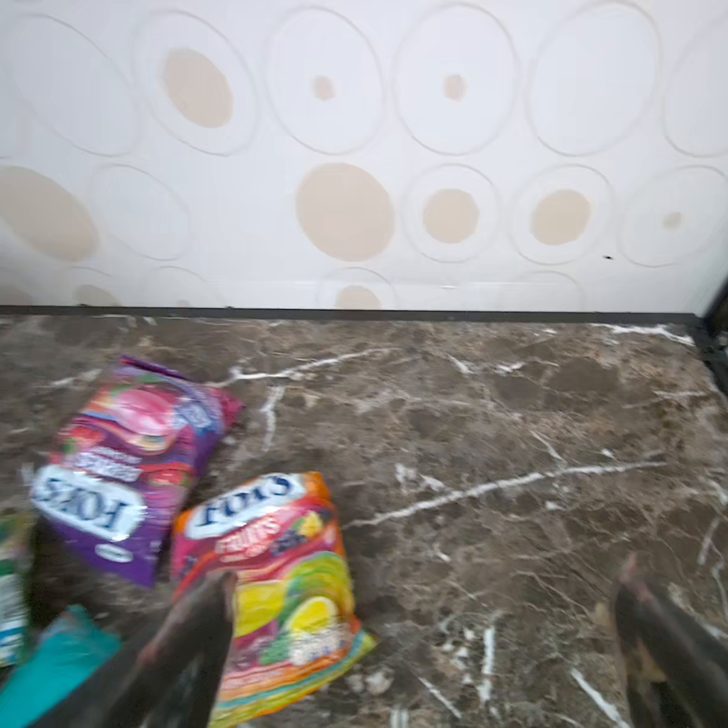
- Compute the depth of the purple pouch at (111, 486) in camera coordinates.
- 31.0 centimetres.
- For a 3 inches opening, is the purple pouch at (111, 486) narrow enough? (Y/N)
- N
